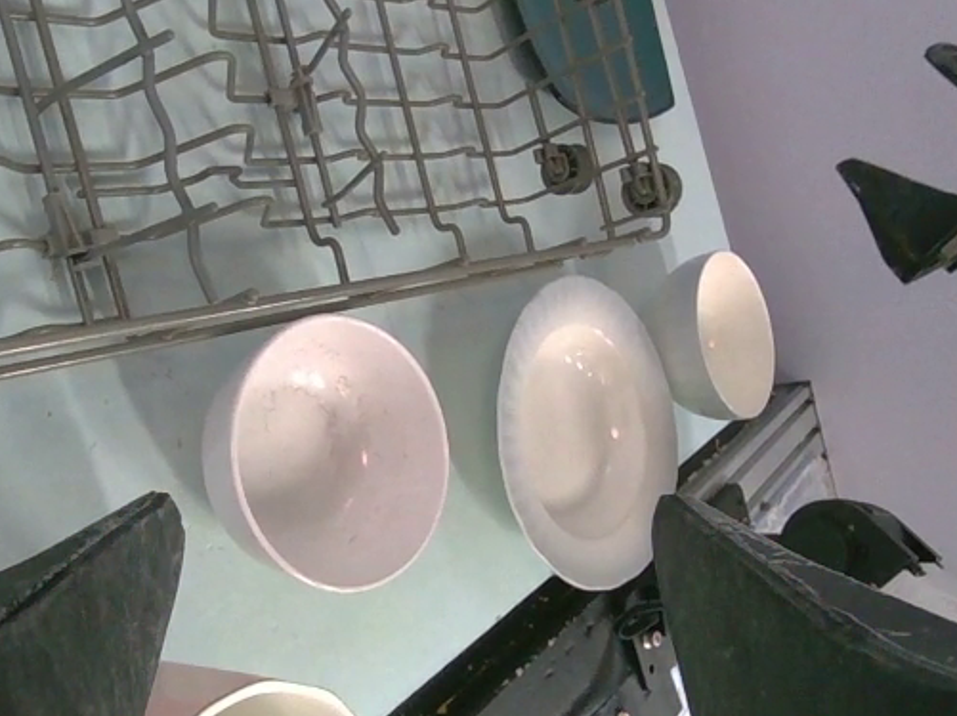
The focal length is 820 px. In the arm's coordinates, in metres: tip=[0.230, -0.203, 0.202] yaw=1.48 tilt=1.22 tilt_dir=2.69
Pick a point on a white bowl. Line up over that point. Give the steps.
White bowl: pixel (323, 432)
Going straight down, the gripper lands at: (33, 538)
Gap right in the picture ≈ 0.120 m
Gap up in the picture ≈ 0.051 m
Picture right, in the arm's axes = (cos(yaw), sin(yaw)) = (cos(1.48), sin(1.48)) = (0.091, 0.996)
Picture up, in the arm's axes = (-sin(yaw), cos(yaw)) = (-0.996, 0.091)
Move = gap right * picture right + gap up * picture up = 0.120 * (0.091, 0.996) + 0.051 * (-0.996, 0.091) = (-0.040, 0.124) m
New position = tip + move = (0.230, -0.203) + (-0.040, 0.124) = (0.190, -0.079) m
Distance to move = sqrt((-0.040)^2 + 0.124^2) = 0.130 m
Already lined up (within 0.02 m)? 0.130 >= 0.02, so no
